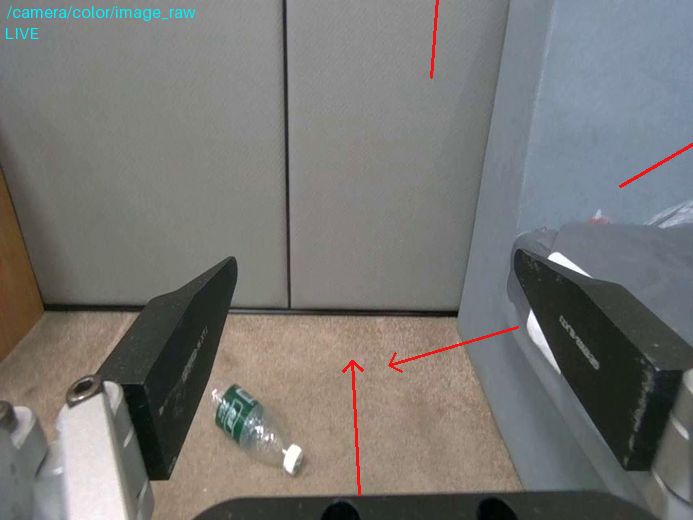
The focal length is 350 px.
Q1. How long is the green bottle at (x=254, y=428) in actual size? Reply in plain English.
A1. Roughly 20.5 centimetres.

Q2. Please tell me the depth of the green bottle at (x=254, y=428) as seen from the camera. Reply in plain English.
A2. The camera is 55.4 centimetres from the green bottle at (x=254, y=428).

